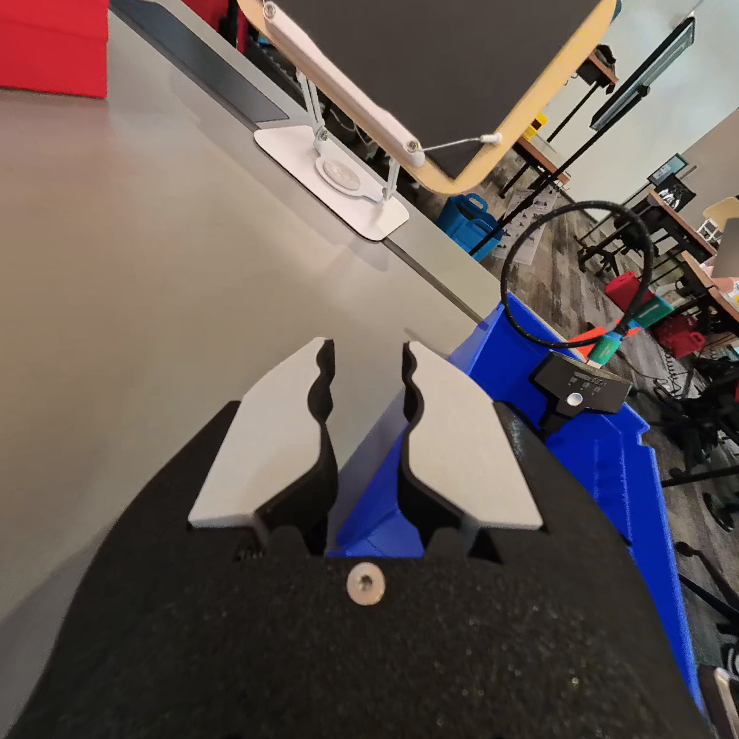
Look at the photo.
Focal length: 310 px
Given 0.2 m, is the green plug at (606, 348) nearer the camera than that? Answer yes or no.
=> No
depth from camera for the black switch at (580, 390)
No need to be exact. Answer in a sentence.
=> The black switch at (580, 390) has a depth from the camera of 0.32 m.
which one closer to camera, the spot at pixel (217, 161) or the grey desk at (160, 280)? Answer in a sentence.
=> In the comparison between the spot at pixel (217, 161) and the grey desk at (160, 280), the closer to the camera is the grey desk at (160, 280).
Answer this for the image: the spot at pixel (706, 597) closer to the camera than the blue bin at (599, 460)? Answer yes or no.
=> No
